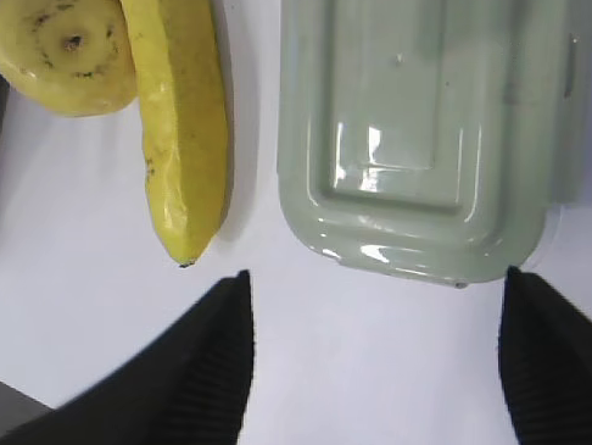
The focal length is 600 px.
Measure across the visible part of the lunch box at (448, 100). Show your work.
Actual size ~ 10.6 cm
Edge pixels: (280, 97), (586, 103)
Apparent size = sqrt((586 - 280)**2 + (103 - 97)**2) = 306 px
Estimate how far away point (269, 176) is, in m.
0.30
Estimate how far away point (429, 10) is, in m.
0.19
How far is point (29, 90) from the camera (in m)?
0.28
